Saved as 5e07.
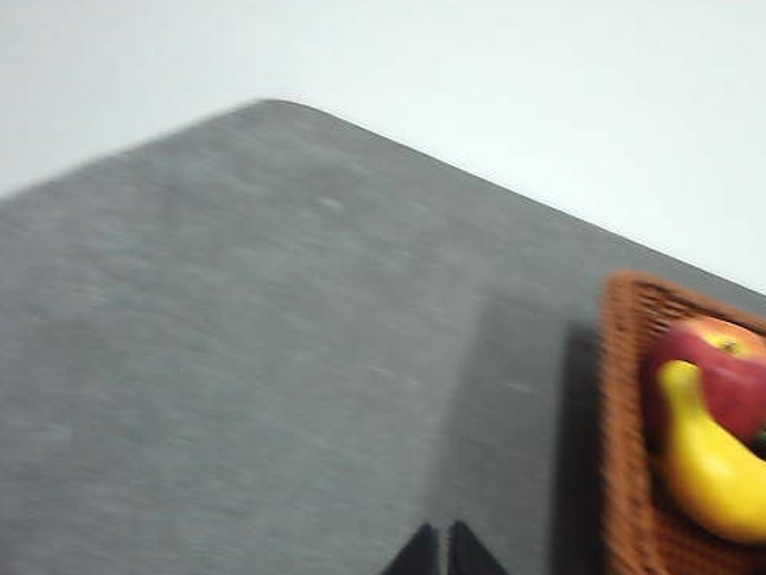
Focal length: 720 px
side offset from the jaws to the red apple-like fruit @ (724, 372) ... 13.2 centimeters right
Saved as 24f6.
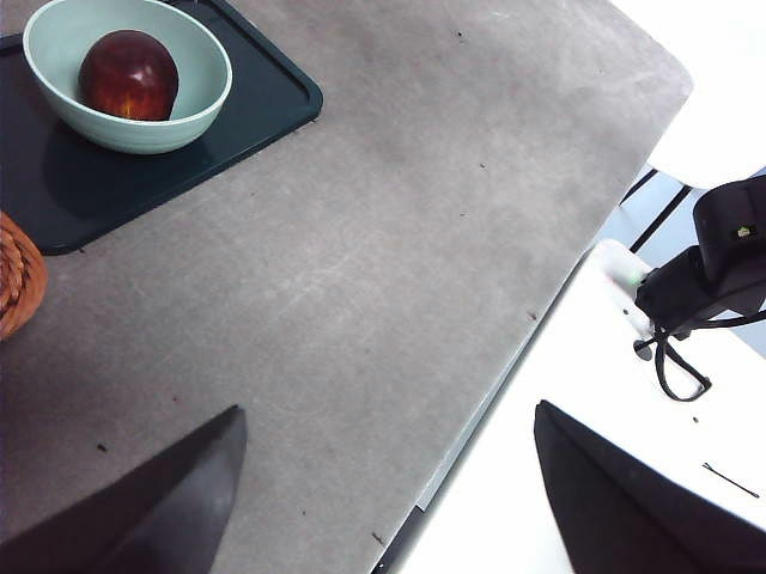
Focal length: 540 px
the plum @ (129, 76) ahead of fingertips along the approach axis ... 26.1 centimeters
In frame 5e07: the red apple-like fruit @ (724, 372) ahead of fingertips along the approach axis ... 21.6 centimeters
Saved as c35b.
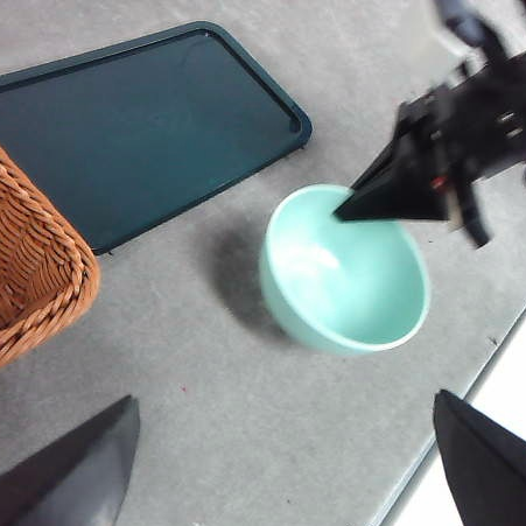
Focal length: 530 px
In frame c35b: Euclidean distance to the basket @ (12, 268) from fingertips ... 26.3 centimeters
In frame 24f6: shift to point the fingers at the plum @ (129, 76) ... 16.5 centimeters left / 7.6 centimeters up
